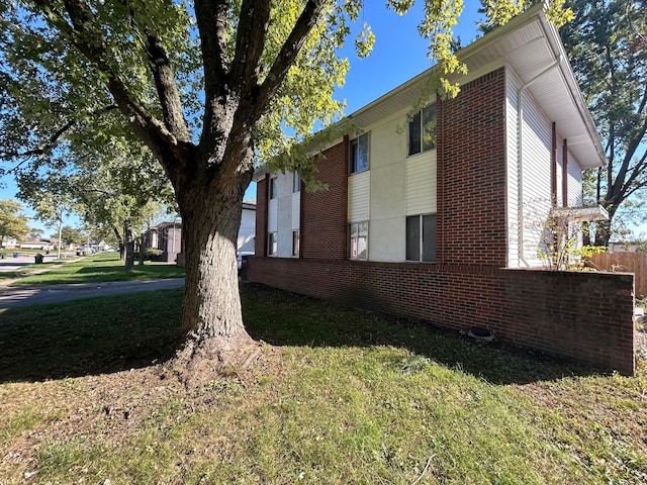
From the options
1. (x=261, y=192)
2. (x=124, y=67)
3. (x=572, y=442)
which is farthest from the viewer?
(x=261, y=192)

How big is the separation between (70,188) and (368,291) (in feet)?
51.1

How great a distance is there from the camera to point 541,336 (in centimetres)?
508

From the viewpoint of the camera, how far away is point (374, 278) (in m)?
8.23

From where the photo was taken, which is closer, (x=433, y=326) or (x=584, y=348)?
(x=584, y=348)

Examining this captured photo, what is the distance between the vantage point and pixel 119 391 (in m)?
3.45

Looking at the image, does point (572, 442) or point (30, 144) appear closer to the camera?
point (572, 442)

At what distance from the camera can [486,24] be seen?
48.6 ft

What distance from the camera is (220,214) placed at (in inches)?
168

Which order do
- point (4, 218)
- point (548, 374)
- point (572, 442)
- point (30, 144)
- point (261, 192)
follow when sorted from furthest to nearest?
1. point (4, 218)
2. point (261, 192)
3. point (30, 144)
4. point (548, 374)
5. point (572, 442)

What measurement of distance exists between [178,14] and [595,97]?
65.5 ft

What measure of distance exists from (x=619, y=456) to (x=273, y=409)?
135 inches

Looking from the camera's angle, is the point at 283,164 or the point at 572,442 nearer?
the point at 572,442

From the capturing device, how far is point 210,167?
4152 mm

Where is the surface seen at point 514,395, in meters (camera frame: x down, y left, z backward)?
(1.98, -2.47, -3.61)

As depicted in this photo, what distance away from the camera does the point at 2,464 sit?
2.39 m

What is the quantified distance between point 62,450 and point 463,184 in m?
7.46

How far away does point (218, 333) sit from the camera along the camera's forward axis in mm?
4242

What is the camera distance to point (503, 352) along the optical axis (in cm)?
505

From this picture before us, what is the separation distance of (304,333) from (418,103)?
5.31 meters

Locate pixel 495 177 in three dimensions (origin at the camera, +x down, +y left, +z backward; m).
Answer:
(-1.37, -3.62, -5.85)

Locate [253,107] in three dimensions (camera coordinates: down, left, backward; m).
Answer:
(-1.82, 0.95, -3.75)

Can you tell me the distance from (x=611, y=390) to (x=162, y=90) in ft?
26.1
